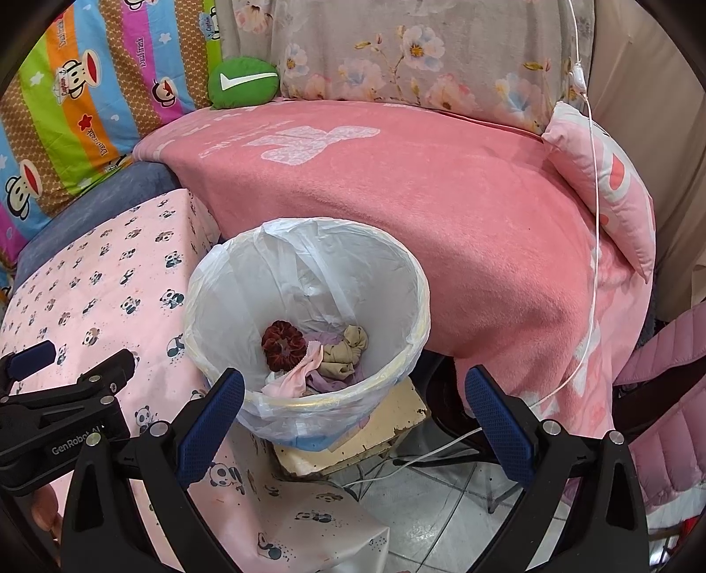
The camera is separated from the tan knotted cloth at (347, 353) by 409 millimetres.
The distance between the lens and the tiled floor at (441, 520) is 624 millimetres.
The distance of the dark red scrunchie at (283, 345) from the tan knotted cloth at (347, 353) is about 98 millimetres.
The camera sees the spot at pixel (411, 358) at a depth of 206 millimetres.
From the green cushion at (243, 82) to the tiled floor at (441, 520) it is 1869 millimetres.
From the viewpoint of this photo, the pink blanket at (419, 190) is 344 millimetres away.
